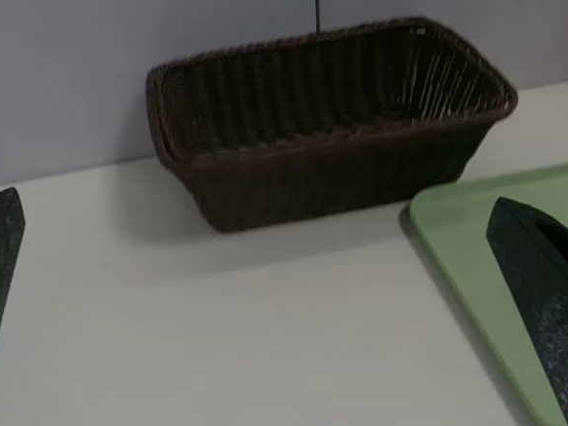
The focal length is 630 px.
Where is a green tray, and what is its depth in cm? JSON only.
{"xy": [564, 188], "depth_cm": 54.4}
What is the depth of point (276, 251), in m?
0.542
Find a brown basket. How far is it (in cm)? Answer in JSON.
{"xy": [312, 117], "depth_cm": 65.8}
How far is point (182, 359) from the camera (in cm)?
46.5
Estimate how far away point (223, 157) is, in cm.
48.3
